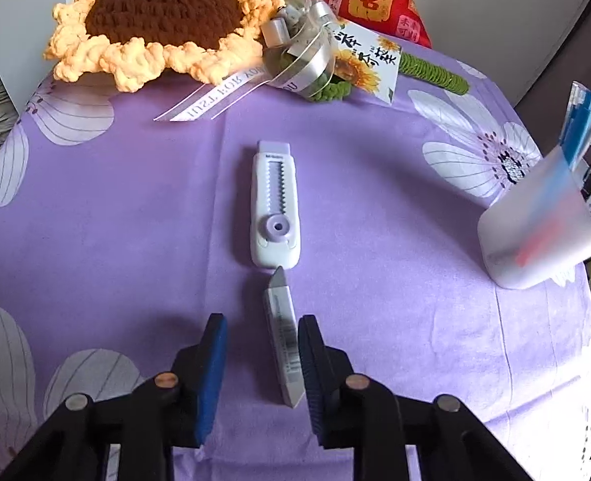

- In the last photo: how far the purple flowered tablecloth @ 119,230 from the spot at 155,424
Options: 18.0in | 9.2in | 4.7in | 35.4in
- 4.7in
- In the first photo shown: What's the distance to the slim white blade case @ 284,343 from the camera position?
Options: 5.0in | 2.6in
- 5.0in
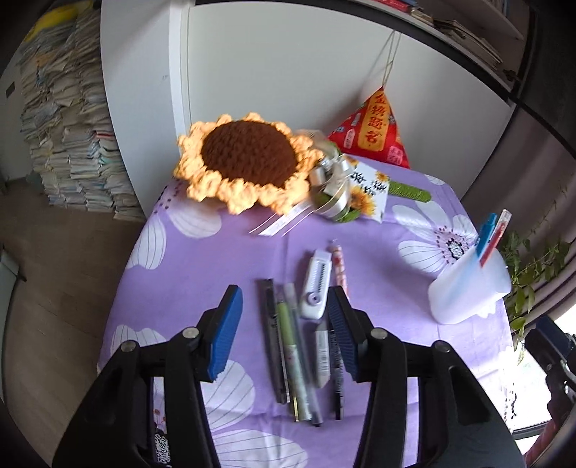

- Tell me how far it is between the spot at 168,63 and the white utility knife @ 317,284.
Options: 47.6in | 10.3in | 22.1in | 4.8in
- 22.1in
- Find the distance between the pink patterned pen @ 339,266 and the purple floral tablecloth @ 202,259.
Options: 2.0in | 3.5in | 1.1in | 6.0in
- 6.0in
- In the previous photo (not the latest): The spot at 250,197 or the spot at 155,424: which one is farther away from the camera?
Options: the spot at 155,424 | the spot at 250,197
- the spot at 250,197
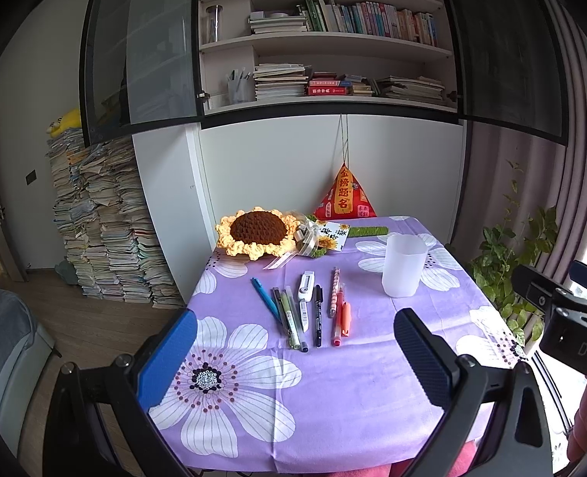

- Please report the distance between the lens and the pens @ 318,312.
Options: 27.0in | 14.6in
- 14.6in
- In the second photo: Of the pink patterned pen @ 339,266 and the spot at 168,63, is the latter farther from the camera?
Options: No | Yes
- Yes
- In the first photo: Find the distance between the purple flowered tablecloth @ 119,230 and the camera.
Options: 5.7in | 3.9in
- 5.7in
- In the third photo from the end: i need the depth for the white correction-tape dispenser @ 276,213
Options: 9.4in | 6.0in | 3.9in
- 6.0in
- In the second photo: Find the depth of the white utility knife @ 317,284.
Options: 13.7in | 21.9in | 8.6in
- 8.6in
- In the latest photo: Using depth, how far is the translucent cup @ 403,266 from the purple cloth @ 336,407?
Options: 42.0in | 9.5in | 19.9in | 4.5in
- 9.5in
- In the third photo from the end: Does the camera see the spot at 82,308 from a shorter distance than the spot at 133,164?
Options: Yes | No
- Yes
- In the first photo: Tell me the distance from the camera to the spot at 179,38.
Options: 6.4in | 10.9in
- 6.4in
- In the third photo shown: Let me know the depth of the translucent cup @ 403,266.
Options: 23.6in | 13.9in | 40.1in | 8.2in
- 13.9in
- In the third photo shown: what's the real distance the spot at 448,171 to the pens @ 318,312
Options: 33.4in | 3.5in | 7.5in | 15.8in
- 33.4in
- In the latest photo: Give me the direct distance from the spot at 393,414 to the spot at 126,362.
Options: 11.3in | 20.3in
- 11.3in
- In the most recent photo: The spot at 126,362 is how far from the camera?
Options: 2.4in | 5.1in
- 2.4in
